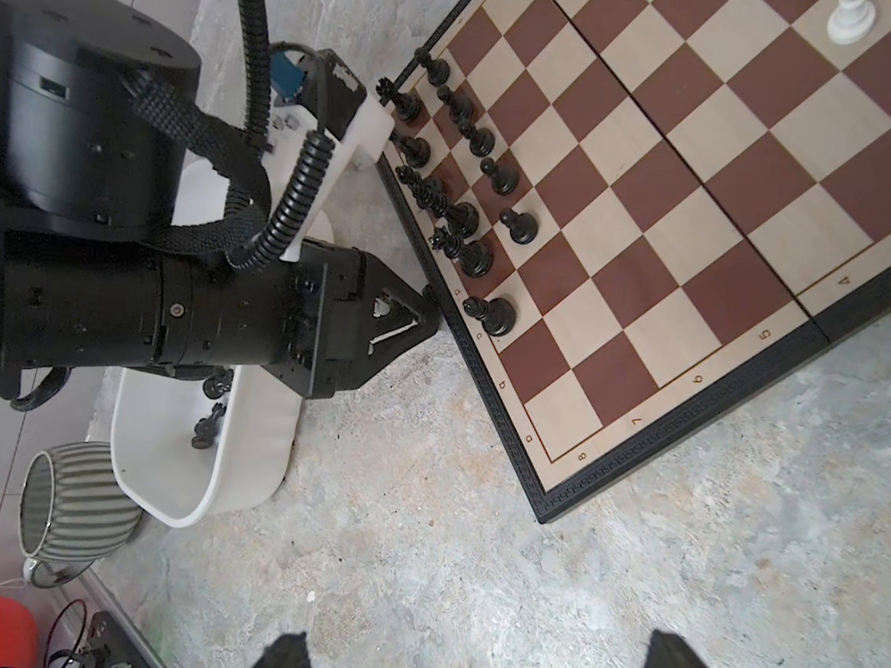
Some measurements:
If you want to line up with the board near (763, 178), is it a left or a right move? right
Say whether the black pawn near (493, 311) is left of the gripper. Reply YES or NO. NO
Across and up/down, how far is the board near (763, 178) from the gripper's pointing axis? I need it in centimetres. 12.8 cm right, then 5.3 cm up
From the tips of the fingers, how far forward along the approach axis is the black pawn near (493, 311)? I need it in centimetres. approximately 20.1 cm
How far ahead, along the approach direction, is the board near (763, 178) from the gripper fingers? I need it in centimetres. approximately 17.2 cm
